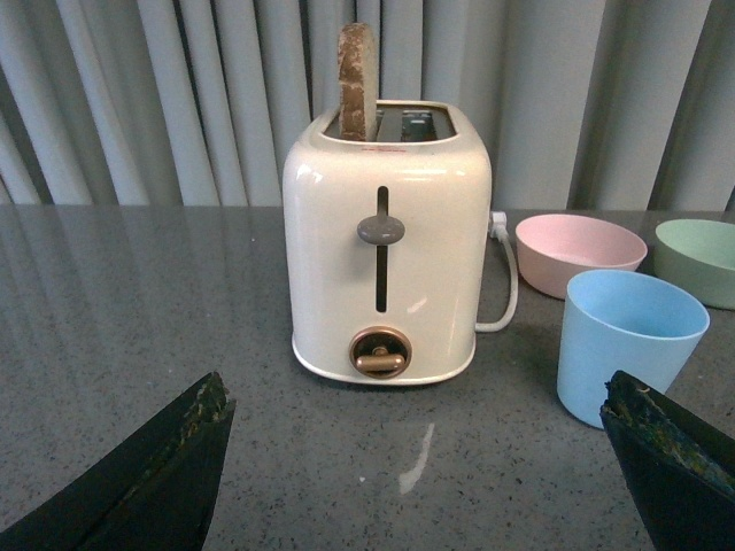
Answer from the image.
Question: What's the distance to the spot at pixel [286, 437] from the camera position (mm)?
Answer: 278 mm.

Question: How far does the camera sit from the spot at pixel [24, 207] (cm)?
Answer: 62.4 cm.

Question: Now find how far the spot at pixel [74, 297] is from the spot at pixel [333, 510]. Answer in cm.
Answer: 32.9 cm.

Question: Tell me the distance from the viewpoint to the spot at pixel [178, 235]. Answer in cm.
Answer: 53.9 cm.

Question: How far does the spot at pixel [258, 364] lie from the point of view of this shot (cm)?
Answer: 33.6 cm.

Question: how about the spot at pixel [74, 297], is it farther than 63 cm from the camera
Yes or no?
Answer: No.

